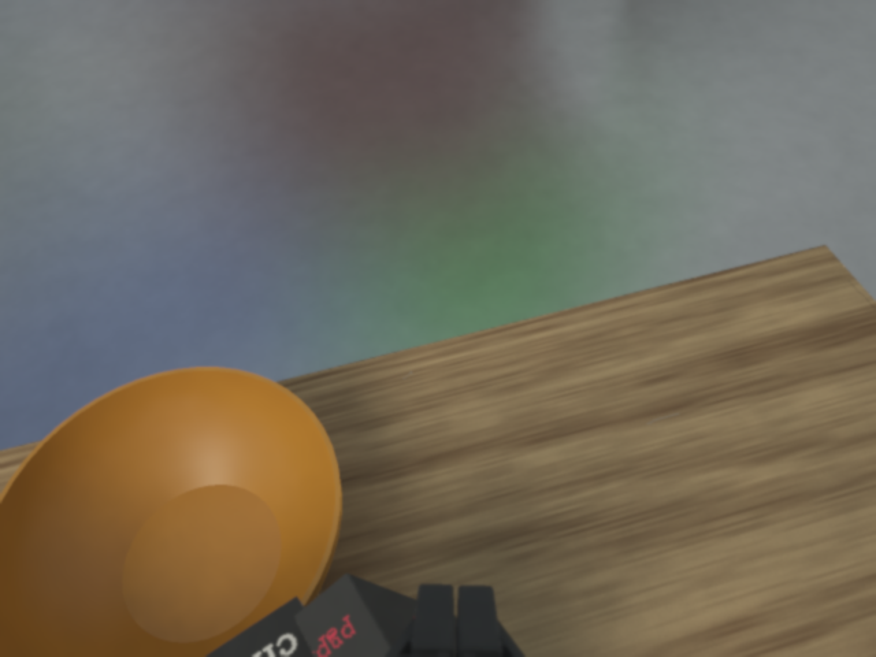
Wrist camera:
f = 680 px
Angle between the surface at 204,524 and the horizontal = 0 degrees
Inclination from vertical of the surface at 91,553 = 48 degrees
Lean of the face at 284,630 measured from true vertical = 90 degrees
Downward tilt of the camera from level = 52 degrees
